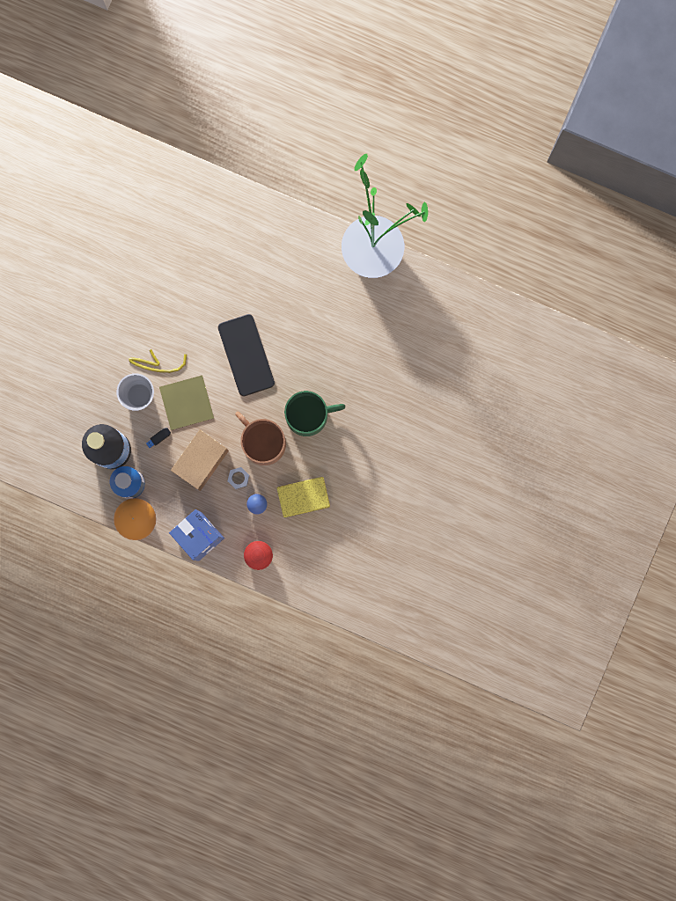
Question: Under 9 feet from the camera, the surface at [382, 275]?
Answer: No.

Question: Under 8 feet from the camera, the sponge at [303, 497]?
Answer: No.

Question: Under 30 feet from the camera, the box at [200, 460]?
Answer: Yes.

Question: Under 5.9 feet from the camera, the USB stick at [158, 437]?
Answer: No.

Question: Under 8 feet from the camera, the tile at [187, 402]?
Answer: No.

Question: Under 20 feet from the camera, the surface at [409, 570]?
Answer: Yes.

